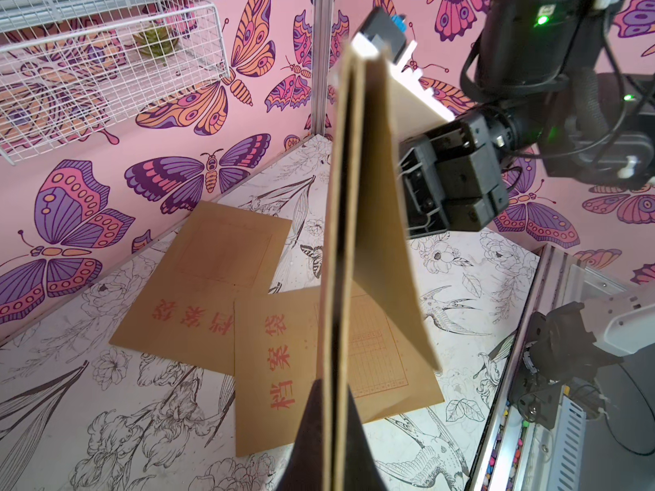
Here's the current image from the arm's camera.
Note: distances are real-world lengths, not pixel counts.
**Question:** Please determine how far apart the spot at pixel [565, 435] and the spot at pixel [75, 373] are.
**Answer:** 806 millimeters

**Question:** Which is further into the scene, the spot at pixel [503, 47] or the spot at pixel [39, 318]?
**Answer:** the spot at pixel [39, 318]

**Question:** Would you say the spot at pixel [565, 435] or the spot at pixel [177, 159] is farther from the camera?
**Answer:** the spot at pixel [177, 159]

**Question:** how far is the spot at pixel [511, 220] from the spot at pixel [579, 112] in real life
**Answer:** 591 millimeters

